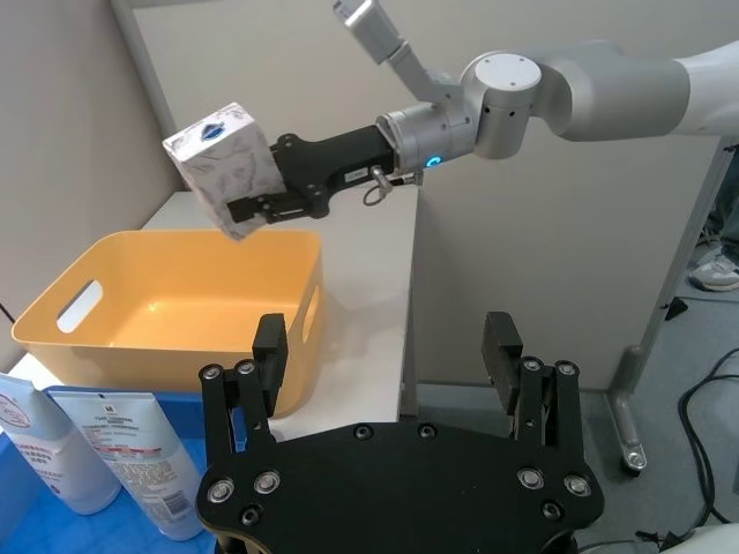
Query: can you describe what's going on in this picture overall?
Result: a white and grey robot arm is holding up a white marbled box with its black gripper, near a yellow-orange basket on a white table. two squeeze tubes stand over something blue at the lower left, and another black gripper is in the foreground. there are grey panels behind, and a cable on the floor to the right.
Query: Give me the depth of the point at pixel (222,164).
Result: ~33.4cm
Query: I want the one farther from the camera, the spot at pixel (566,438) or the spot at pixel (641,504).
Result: The spot at pixel (641,504)
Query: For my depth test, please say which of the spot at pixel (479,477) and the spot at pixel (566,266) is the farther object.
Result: The spot at pixel (566,266)
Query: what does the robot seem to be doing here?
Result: it looks like it's moving a white box into or out of the yellow-orange basket.
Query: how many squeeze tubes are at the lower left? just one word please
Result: two
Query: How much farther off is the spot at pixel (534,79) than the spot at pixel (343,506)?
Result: ~28.4cm
